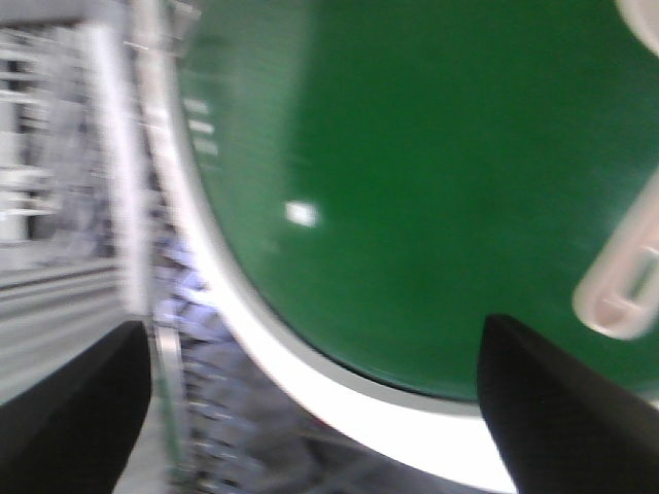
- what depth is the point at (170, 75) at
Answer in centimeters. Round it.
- 90 centimeters
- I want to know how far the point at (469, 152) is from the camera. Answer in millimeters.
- 444 millimeters
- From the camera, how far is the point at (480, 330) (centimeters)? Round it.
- 42 centimeters
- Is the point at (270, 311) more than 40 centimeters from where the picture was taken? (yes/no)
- yes
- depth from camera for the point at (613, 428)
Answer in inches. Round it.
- 3 inches
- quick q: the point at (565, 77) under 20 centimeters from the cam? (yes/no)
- no
